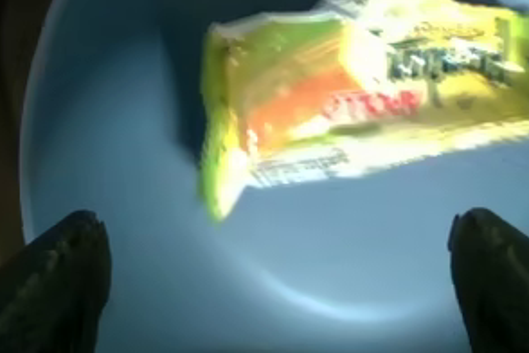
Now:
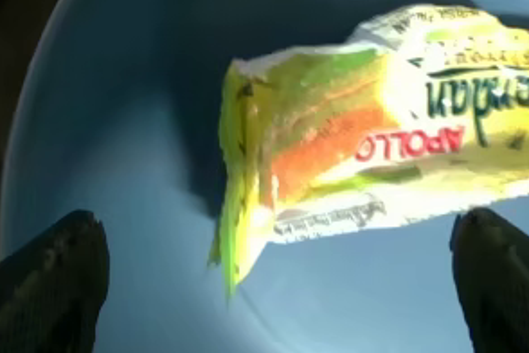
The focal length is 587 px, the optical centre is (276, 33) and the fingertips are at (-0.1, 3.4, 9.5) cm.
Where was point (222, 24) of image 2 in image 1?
out of view
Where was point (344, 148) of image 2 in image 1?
[313, 106]
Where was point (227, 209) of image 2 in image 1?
[209, 153]
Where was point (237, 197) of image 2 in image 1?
[218, 143]
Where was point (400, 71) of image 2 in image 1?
[361, 39]
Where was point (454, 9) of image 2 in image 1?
out of view
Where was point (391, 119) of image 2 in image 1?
[355, 82]
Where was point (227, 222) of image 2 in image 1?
[209, 165]
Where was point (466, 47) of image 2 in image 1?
[423, 21]
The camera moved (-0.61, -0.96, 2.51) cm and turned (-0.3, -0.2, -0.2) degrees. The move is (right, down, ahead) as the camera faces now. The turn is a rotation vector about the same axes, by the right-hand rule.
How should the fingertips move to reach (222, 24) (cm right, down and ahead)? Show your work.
In image 1: out of view, so can't triangulate
Estimated depth ≈ 16.3 cm
Right of the camera = (x - centre x) × depth / focal length = (222 - 276) × 16.3 / 587 = -1.5 cm
Down from the camera = (y - centre y) × depth / focal length = (24 - 33) × 16.3 / 587 = -0.2 cm
Offset = (right, down, depth) - fingertips = (-1.5, -0.2, 16.3) - (-0.1, 3.4, 9.5) = (-1.4, -3.6, 6.8) cm
Between the fingers? no
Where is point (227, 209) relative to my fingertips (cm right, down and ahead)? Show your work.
In image 1: (209, 153)
Lens distortion: small
Without the rotation = (209, 153) rotated by (0.3, 0.2, 0.2) degrees = (211, 150)
Disparity in y = 150 - 209 = -59 px
Pixels from centre = 150 - 33 = 117 px
Depth = (focal length × move down - pixels from centre × move ahead) / disparity = (587 × (-0.96) - 117 × 2.51) / (-59) = (-563.52 - 293.67) / (-59) = -857.19 / (-59) = 14.5 cm
Right of the camera = (x - centre x) × depth / focal length = (227 - 276) × 14.5 / 587 = -1.2 cm
Down from the camera = (y - centre y) × depth / focal length = (209 - 33) × 14.5 / 587 = 4.3 cm
Offset = (right, down, depth) - fingertips = (-1.2, 4.3, 14.5) - (-0.1, 3.4, 9.5) = (-1.1, 0.9, 5.0) cm
Between the fingers? no
